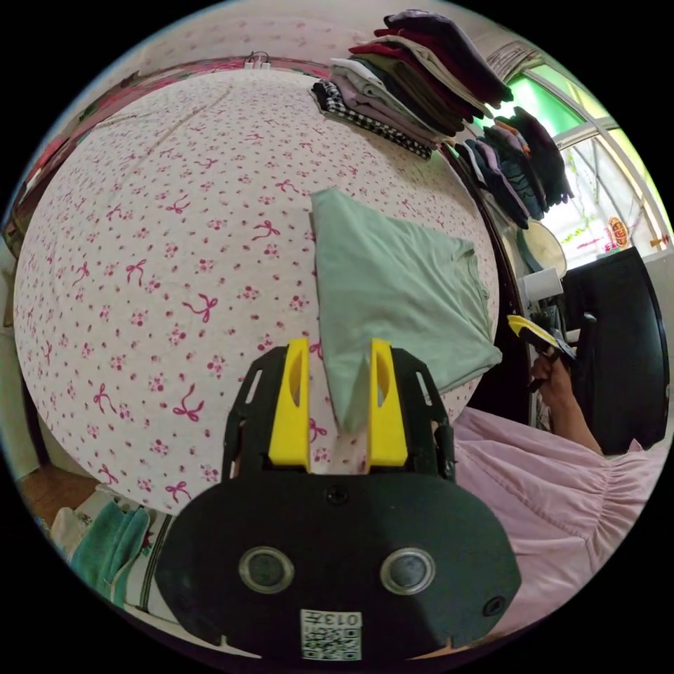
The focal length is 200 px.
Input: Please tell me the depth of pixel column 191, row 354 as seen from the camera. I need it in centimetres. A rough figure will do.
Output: Its depth is about 13cm.
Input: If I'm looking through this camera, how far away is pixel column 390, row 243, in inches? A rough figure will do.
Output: Roughly 8in from the viewpoint.
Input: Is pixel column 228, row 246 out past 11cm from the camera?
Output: Yep
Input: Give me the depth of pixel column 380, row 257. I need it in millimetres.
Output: 177mm from the camera.
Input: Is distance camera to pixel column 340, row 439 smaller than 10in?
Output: Yep
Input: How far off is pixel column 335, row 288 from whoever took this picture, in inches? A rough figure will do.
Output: Pixel column 335, row 288 sits about 7in away.
